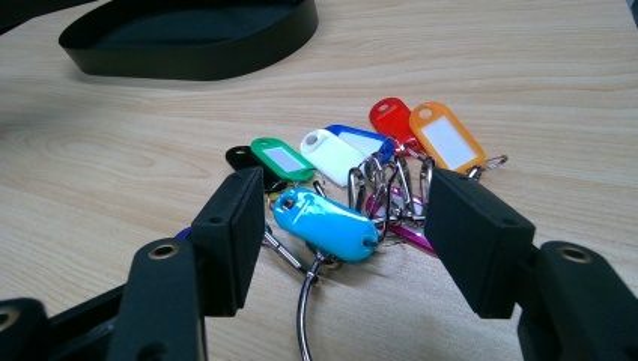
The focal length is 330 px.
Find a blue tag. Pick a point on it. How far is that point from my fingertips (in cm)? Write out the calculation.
Where the fingertips would meet: pixel (344, 199), depth ≈ 11.2 cm
Blue tag: pixel (333, 227), depth ≈ 13.8 cm
Forward = object depth - fingertip depth = 13.8 - 11.2 = 2.6 cm
Right of the fingertips ≈ -0.3 cm
Down from the fingertips ≈ 1.4 cm
Distance = sqrt(forward^2 + right^2 + down^2) = sqrt(2.6^2 + (-0.3)^2 + 1.4^2) = 3.0 cm
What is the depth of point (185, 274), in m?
0.061
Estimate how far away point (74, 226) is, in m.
0.193
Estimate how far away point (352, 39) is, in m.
0.274
